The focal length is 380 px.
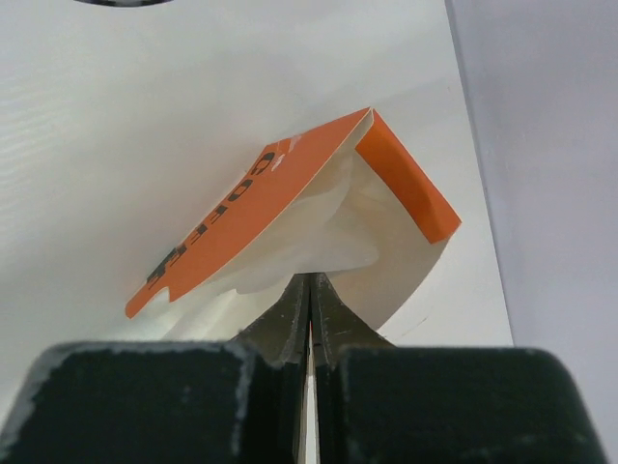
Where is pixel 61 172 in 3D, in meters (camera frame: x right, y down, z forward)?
(-0.129, -0.032, 0.191)

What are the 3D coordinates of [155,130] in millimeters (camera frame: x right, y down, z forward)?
(-87, -57, 207)

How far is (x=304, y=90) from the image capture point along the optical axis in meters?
0.241

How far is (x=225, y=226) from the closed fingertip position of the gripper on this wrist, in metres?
0.050

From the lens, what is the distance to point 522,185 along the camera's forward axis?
30.6 centimetres

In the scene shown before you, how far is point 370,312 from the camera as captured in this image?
14.4 centimetres

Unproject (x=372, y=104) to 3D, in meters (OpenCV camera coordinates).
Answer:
(0.041, -0.091, 0.264)

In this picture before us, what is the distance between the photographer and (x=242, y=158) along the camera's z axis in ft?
0.758

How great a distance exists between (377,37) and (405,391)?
27.1 cm

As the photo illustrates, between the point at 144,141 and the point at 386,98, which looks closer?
the point at 144,141

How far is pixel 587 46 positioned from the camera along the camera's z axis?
0.737 feet

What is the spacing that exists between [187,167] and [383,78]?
149 millimetres

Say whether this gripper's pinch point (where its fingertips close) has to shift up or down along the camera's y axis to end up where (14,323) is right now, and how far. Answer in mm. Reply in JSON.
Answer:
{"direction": "down", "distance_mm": 29}

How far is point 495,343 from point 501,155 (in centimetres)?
18.8

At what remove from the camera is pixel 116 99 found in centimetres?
19.6

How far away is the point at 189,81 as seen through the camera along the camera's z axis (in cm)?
21.0

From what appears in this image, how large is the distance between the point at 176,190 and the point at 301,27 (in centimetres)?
12.6

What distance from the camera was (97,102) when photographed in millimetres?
192

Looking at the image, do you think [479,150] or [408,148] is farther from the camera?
[479,150]

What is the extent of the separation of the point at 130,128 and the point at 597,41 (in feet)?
0.888

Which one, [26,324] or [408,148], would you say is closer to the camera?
[26,324]

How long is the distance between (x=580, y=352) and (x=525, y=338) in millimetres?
54

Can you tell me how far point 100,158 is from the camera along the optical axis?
198mm

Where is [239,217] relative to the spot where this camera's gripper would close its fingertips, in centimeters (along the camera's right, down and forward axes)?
(-3.1, -2.5, 1.7)

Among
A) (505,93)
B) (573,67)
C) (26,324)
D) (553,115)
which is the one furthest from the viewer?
(505,93)

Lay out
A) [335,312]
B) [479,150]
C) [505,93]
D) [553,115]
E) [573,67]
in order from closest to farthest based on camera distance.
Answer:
[335,312], [573,67], [553,115], [505,93], [479,150]

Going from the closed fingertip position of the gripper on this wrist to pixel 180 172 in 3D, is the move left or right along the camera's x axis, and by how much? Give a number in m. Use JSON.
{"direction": "left", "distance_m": 0.075}
